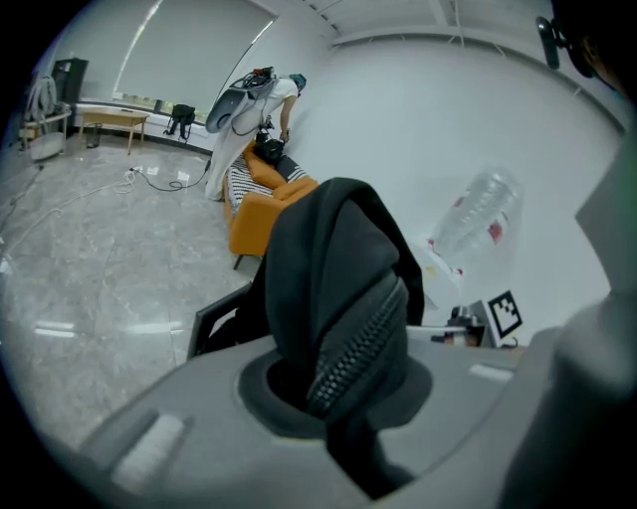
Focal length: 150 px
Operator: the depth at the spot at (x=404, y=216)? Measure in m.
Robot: approximately 0.828 metres
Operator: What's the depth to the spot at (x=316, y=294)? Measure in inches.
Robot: approximately 2.8 inches
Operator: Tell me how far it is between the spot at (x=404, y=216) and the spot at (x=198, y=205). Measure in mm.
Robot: approximately 1654 millimetres
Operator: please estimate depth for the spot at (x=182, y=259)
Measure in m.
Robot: approximately 0.769 metres
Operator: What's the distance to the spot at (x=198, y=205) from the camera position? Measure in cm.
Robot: approximately 110.2 centimetres
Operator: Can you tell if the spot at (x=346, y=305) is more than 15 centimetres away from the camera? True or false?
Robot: false
